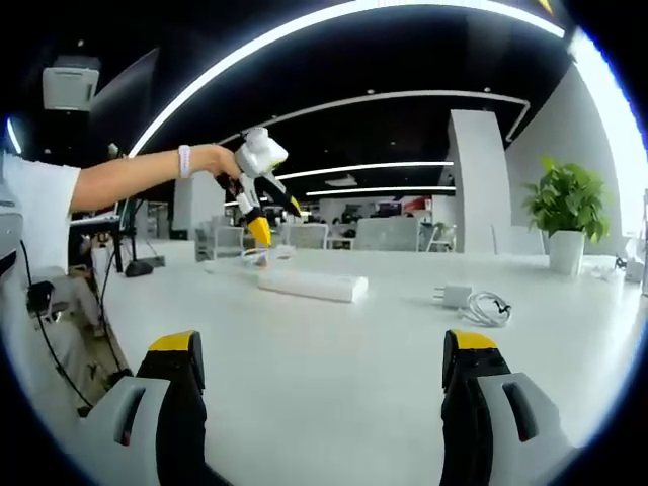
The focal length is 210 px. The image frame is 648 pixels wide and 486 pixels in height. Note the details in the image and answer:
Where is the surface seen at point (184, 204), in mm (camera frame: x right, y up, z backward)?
(-3315, 919, -4240)

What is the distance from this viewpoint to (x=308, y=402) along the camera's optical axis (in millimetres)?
118

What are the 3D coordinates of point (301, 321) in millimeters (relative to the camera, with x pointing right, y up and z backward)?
(-31, -105, -269)

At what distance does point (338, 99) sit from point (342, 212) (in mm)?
2681

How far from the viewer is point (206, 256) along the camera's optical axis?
384.4cm

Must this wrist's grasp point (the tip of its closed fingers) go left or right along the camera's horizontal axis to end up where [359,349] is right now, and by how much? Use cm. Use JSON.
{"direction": "right", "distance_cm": 2.5}

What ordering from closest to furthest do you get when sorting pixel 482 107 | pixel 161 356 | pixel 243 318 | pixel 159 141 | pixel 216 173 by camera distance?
pixel 161 356 → pixel 243 318 → pixel 216 173 → pixel 482 107 → pixel 159 141

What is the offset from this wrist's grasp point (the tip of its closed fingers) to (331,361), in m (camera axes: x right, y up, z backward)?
(-0.005, -0.054, -0.046)

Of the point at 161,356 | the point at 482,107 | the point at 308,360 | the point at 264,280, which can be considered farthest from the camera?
the point at 482,107

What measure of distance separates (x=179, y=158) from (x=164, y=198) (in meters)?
5.934

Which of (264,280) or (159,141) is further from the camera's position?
(159,141)

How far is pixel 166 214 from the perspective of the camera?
4676mm

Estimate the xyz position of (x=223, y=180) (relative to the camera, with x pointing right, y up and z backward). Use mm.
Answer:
(-199, 122, -375)

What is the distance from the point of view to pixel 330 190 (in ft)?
16.056

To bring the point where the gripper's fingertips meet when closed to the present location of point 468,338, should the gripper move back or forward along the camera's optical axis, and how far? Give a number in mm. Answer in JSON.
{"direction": "back", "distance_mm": 46}

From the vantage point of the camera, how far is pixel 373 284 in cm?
46.9

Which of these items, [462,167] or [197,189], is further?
[197,189]

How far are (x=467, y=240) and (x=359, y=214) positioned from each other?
2819mm

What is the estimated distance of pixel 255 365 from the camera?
6.33 inches

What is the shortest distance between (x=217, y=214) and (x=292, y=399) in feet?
17.384

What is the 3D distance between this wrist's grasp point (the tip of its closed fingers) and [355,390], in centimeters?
5.7

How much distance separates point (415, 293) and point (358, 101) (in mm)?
2943

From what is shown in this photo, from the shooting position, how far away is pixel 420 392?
0.388 feet

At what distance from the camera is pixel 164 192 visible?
4455 mm

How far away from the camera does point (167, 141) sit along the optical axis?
3206mm

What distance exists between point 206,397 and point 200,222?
5.067 metres

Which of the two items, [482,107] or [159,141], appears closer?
[482,107]
